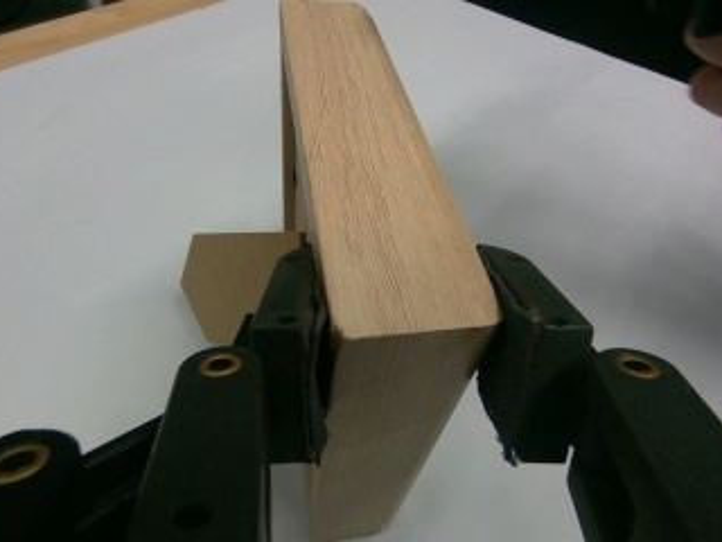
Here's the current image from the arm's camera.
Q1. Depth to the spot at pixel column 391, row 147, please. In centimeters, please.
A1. 9.2 centimeters

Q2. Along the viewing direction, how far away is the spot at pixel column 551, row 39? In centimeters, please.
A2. 45.1 centimeters

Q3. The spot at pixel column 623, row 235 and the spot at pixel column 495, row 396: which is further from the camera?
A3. the spot at pixel column 623, row 235

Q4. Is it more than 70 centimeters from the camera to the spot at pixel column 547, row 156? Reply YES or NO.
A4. NO

